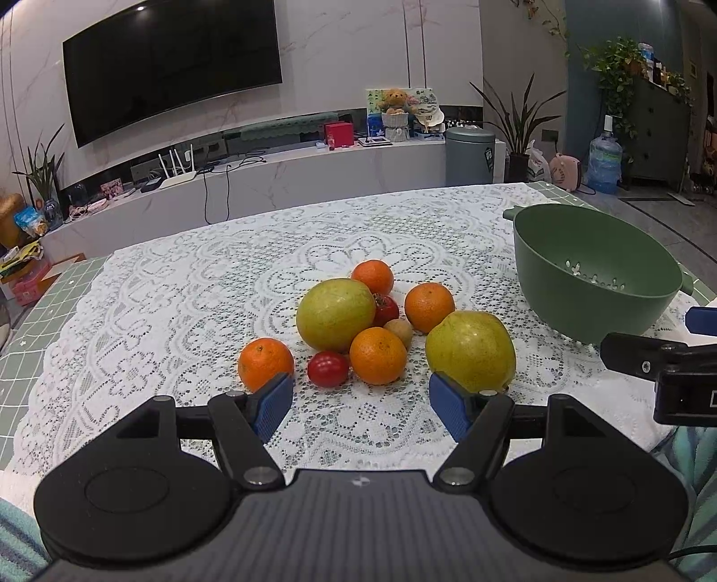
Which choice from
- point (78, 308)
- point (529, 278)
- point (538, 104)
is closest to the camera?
point (529, 278)

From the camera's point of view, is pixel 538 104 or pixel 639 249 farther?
pixel 538 104

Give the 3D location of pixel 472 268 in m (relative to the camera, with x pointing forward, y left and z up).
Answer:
(0.394, -0.138, 0.038)

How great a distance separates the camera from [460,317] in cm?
23.4

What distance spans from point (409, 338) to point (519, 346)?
10.4 centimetres

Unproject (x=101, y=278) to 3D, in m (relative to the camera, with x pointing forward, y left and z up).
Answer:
(0.474, 0.468, 0.038)

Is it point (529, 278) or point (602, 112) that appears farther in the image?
point (602, 112)

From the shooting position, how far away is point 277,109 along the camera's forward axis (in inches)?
61.18

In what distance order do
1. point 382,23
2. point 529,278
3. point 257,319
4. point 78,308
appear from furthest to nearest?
point 382,23, point 78,308, point 257,319, point 529,278

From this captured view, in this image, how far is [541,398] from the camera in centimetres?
23.5

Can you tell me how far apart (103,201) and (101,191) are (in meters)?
0.217

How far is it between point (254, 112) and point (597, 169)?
2.298 m

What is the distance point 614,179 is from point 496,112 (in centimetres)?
104.3

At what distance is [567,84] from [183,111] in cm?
253.7

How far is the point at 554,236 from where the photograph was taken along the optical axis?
36.2cm

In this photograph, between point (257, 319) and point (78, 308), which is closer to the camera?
point (257, 319)

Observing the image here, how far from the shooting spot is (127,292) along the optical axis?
0.425 m

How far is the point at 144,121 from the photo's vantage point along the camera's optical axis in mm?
1365

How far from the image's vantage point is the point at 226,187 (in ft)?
4.895

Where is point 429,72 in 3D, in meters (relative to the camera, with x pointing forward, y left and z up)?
(1.592, -0.406, 1.321)

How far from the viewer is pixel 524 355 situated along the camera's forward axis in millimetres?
274

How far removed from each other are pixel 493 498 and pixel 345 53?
76.98 inches

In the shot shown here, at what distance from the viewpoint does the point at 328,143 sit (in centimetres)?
164.8
